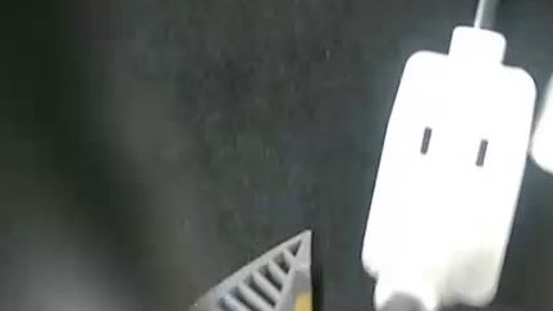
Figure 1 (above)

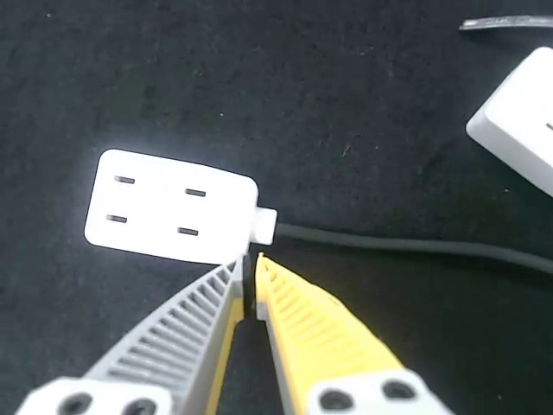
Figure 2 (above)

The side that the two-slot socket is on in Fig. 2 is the left.
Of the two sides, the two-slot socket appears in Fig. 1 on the right.
